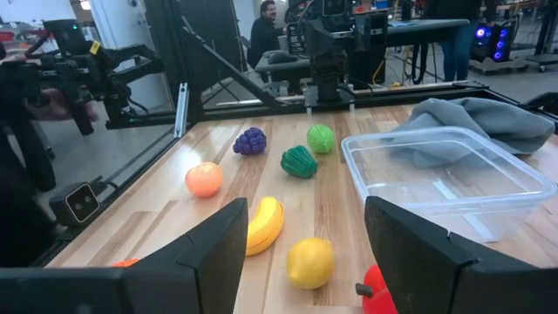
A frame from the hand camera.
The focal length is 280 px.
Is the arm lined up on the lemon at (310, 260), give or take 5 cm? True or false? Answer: False.
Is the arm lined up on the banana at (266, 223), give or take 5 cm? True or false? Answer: False.
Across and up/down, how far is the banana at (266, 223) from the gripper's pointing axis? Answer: Left: 2.6 cm, down: 12.1 cm.
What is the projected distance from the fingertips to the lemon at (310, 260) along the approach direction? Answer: 10.5 cm.
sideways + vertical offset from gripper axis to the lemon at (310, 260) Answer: Right: 1.6 cm, down: 11.5 cm.
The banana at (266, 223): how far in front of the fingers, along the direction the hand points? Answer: 17.1 cm.
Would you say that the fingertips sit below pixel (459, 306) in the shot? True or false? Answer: False.
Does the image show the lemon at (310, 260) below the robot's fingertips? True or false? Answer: True.
